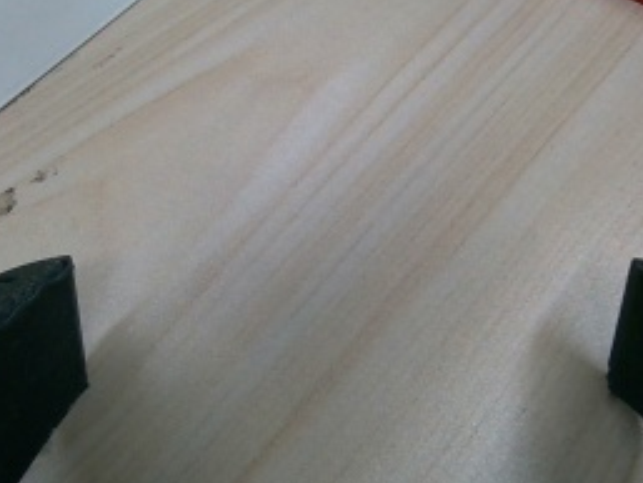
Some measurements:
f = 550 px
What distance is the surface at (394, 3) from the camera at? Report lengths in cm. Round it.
I'd say 14 centimeters.
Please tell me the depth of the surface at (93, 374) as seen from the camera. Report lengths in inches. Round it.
The camera is 4 inches from the surface at (93, 374).
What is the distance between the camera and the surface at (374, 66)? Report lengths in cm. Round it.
It's roughly 13 centimeters from the lens.
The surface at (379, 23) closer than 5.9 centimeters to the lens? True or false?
false
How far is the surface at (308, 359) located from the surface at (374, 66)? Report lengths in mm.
Around 72 millimeters.
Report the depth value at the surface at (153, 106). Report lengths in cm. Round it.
Estimated at 12 centimeters.
